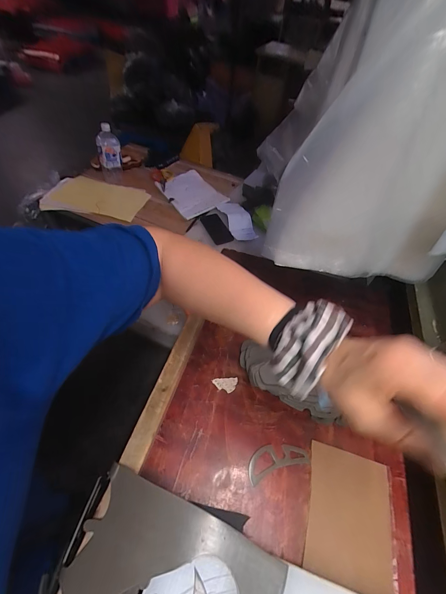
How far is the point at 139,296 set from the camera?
25.3cm

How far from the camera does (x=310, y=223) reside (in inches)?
14.93

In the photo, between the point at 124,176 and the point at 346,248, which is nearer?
the point at 346,248

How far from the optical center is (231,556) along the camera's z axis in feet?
1.052

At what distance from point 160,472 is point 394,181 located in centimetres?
50.7

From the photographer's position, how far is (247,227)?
1.045m

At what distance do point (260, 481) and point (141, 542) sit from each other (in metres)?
0.174

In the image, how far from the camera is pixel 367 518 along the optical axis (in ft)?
1.271

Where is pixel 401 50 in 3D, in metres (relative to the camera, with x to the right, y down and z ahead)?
(0.156, -0.215, 0.237)

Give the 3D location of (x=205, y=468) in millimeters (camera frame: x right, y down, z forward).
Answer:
(-27, 261, 412)

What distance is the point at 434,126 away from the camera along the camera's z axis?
0.274m

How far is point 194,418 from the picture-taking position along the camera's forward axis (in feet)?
1.480

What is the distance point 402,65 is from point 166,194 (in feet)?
3.245

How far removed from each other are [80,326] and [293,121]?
67.8 centimetres

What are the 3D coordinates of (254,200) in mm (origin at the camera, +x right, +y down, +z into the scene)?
(126, -380, 1063)

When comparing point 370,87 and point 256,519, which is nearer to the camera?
point 370,87

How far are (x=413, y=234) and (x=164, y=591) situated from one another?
20.86 inches

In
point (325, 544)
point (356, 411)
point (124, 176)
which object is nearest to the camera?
point (356, 411)

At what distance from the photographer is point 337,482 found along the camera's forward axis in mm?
412

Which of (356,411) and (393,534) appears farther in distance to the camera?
(393,534)

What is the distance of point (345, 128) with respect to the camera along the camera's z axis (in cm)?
29.2

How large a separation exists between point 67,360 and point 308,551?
1.328ft

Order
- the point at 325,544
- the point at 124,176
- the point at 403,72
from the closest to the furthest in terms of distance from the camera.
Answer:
the point at 403,72, the point at 325,544, the point at 124,176
